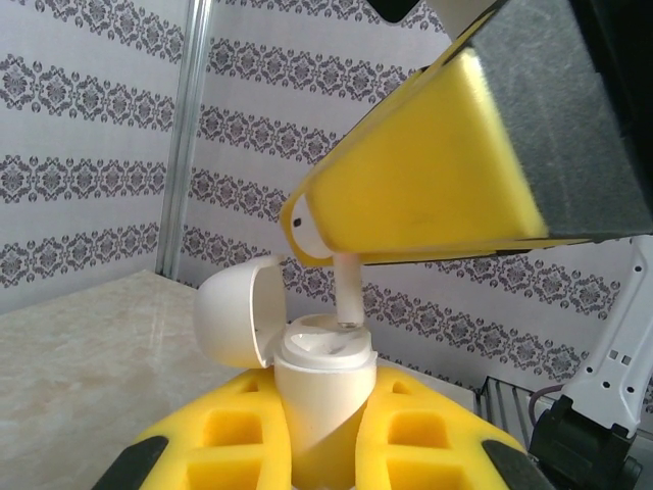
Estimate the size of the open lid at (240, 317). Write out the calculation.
True size ≈ 2.1 cm
Edge pixels: (240, 263), (240, 366)
Size in pixels = 366 - 263 = 103 px
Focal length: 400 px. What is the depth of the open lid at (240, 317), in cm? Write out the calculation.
Depth = focal length × true size / size in pixels = 400 × 2.1 / 103 = 8.2 cm
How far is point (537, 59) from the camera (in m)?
0.072
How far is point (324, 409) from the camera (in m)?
0.073
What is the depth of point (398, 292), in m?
0.779
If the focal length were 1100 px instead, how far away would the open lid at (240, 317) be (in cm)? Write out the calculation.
Depth = focal length × true size / size in pixels = 1100 × 2.1 / 103 = 22.4 cm
